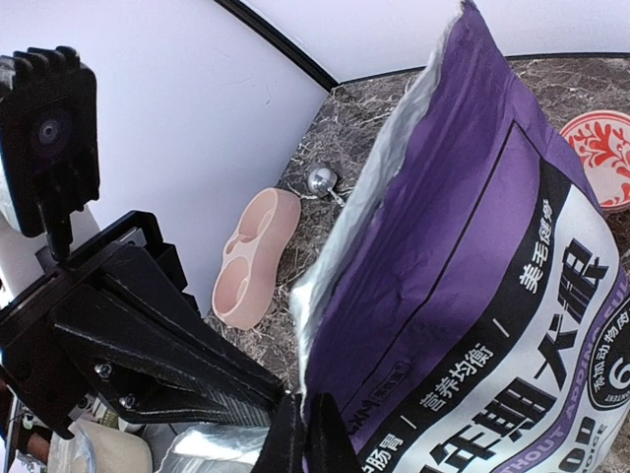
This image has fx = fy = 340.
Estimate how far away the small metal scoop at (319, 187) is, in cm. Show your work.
Physical size ≈ 5.0 cm
Opposite edges: (309, 190), (335, 183)
Apparent size = √((335 − 309)² + (190 − 183)²) = 27 px
Distance = focal length × physical size / apparent size = 340 × 5.0 / 27 = 63.0 cm
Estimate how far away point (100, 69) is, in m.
0.579
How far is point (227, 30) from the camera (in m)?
0.704
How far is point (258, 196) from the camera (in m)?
0.737
